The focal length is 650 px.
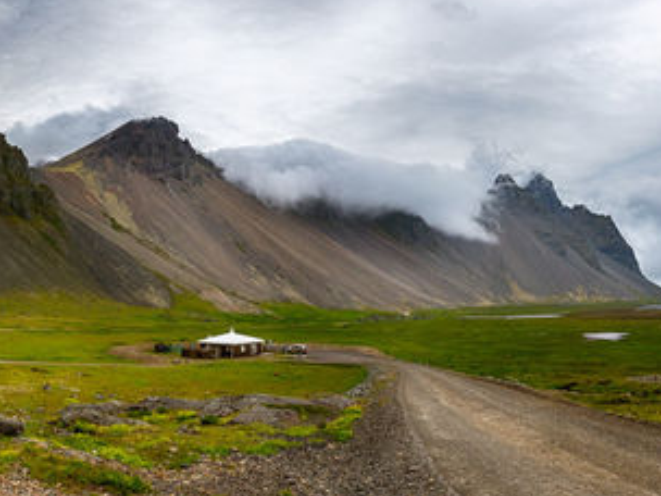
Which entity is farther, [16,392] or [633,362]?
[633,362]

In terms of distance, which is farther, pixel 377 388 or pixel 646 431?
pixel 377 388

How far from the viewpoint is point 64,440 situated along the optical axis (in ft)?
81.7

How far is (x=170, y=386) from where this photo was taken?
55.8 metres

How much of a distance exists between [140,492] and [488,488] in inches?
440

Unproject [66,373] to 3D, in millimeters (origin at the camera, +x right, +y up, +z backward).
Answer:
(-24859, -11808, -58173)

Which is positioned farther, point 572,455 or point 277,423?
point 277,423

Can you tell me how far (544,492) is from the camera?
21763 mm

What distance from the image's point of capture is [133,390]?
166ft

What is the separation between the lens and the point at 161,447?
26093 mm

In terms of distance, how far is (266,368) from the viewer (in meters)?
76.3

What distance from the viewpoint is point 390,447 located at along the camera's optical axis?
29.6 m

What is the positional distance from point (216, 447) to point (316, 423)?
36.5ft

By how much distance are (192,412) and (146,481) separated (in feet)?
57.6

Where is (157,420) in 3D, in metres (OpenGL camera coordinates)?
(-9.60, -9.54, -34.93)

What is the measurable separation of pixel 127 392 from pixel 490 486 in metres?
33.8

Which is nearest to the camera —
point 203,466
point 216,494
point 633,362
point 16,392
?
point 216,494

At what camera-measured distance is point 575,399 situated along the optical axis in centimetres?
5083

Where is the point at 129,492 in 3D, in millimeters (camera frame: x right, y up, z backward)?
(-5990, -7252, -18706)

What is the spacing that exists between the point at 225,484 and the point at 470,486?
8082 mm

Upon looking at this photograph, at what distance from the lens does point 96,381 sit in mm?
54379

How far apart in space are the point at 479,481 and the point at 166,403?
2357 centimetres

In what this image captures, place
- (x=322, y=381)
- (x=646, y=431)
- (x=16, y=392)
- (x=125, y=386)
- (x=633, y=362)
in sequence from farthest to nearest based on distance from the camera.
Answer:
1. (x=633, y=362)
2. (x=322, y=381)
3. (x=125, y=386)
4. (x=16, y=392)
5. (x=646, y=431)
